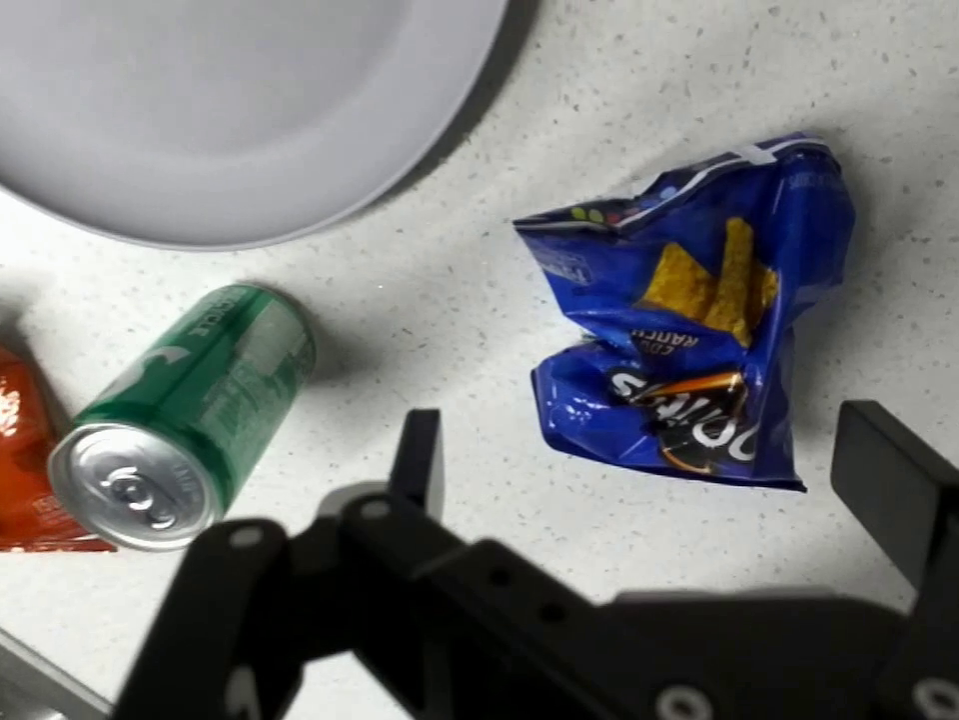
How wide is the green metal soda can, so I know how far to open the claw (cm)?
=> 5.4 centimeters
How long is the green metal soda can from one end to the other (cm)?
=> 11.0 centimeters
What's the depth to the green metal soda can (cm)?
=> 24.0 centimeters
